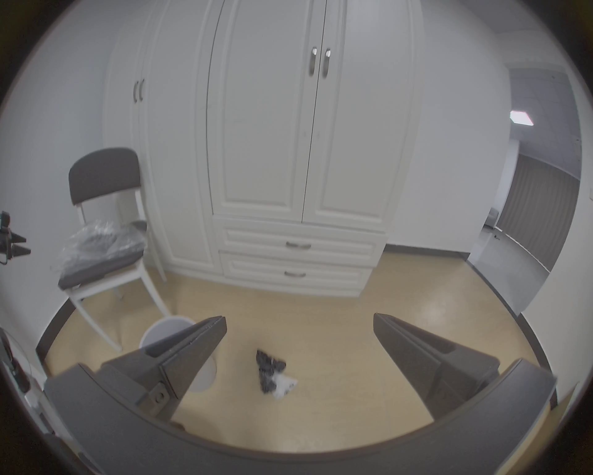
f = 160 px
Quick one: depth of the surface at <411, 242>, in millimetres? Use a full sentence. The z-distance from the camera to the surface at <411, 242> is 1322 millimetres.
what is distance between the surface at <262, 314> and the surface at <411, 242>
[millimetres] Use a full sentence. A string stretched from the surface at <262, 314> to the surface at <411, 242> would measure 1434 millimetres.
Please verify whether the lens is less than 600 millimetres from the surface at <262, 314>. No
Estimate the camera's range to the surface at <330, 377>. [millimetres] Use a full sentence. The surface at <330, 377> has a depth from the camera of 513 millimetres.
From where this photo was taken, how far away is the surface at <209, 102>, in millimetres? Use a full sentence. The surface at <209, 102> sits 434 millimetres from the camera.
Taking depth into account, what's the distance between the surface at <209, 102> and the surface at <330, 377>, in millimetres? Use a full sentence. The distance separating the surface at <209, 102> and the surface at <330, 377> is roughly 1154 millimetres.
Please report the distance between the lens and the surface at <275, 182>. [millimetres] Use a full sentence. The camera's distance to the surface at <275, 182> comes out to 590 millimetres.
